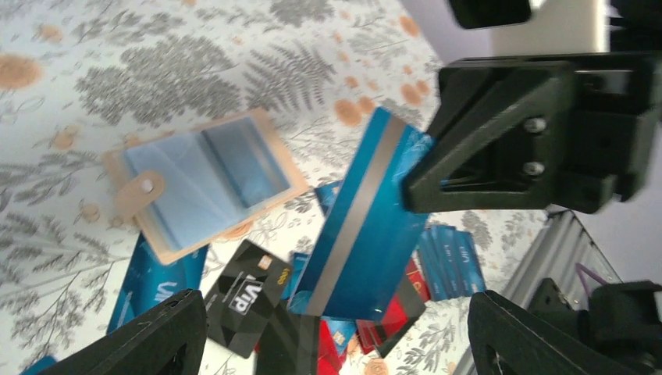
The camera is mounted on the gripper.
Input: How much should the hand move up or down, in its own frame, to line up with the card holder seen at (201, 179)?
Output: It's 47 millimetres down.
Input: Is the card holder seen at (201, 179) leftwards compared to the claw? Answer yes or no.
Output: yes
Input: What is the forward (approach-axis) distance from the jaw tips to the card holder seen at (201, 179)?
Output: The card holder seen at (201, 179): 197 millimetres.
